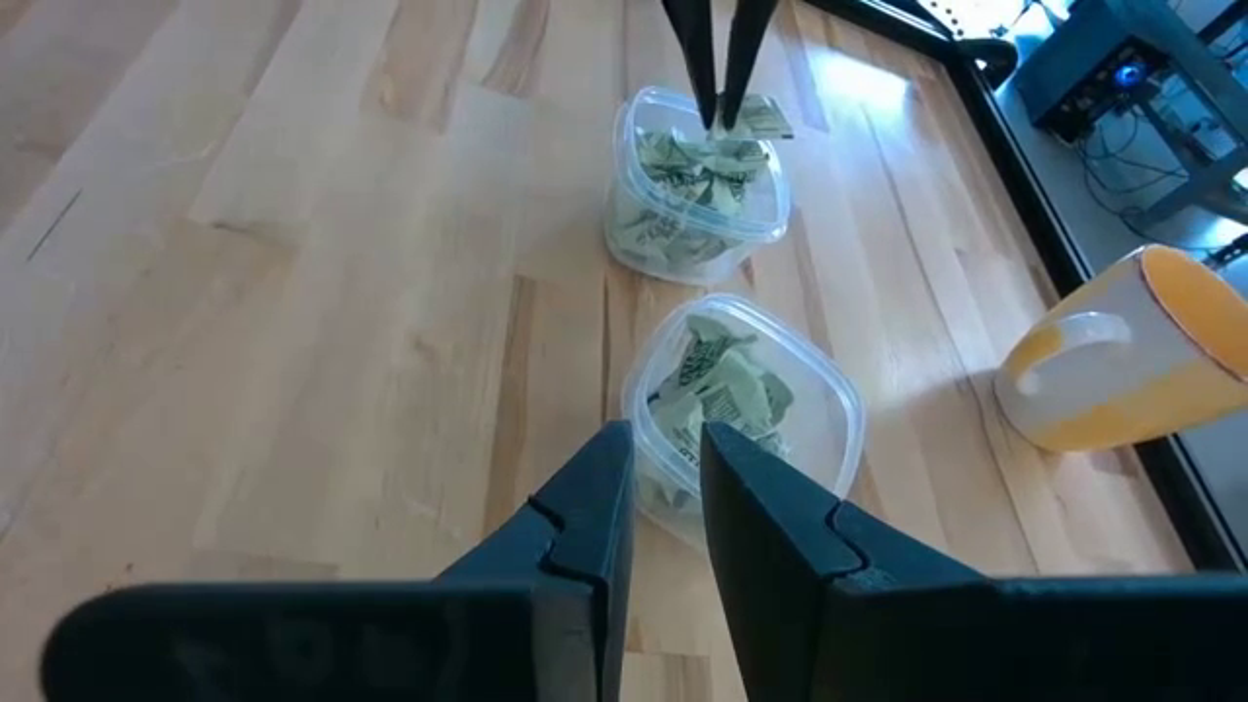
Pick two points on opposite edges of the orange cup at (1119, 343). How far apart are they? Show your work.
True size: about 8.9 cm
Edge pixels: (1098, 274), (1150, 440)
Size in the image = sqrt((1150 - 1098)^2 + (440 - 274)^2) = 174 px
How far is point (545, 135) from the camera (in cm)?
35.2
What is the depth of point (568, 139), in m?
0.358
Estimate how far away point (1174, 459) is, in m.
0.382
